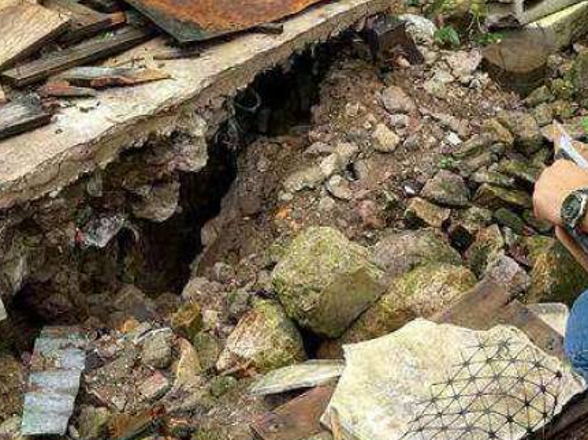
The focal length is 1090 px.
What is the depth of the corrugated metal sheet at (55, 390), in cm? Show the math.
Edge pixels: (63, 329), (44, 437)
Actual size ≈ 36.9 cm
Size in the image = √((63 - 44)² + (437 - 329)²) = 110 px
Distance = focal length · actual size / size in the image = 1090 · 36.9 / 110 = 365.6 cm
